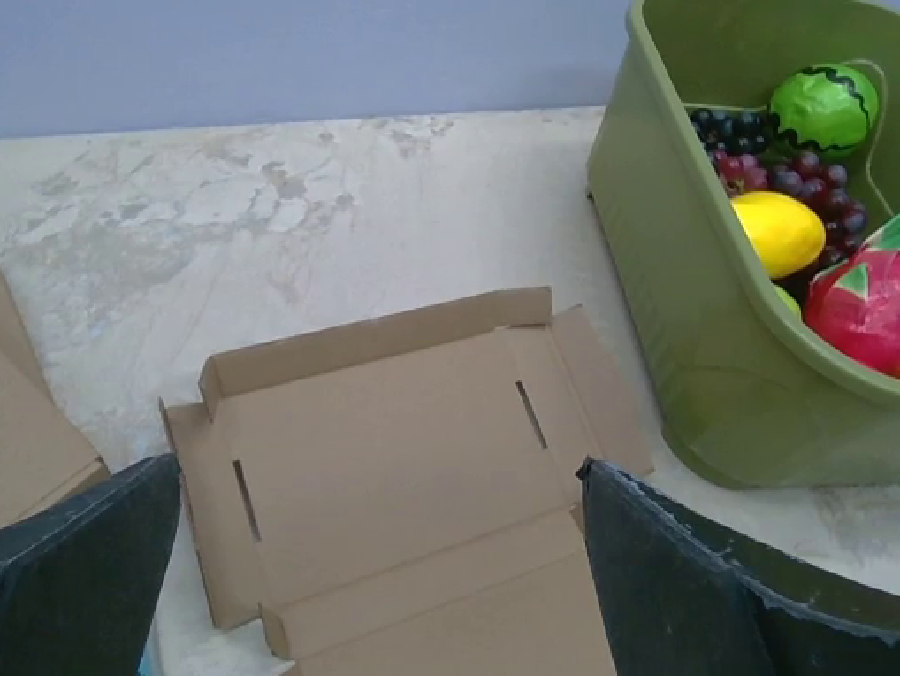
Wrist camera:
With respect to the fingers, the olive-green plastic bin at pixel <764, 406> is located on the right.
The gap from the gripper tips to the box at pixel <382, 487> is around 298 mm.
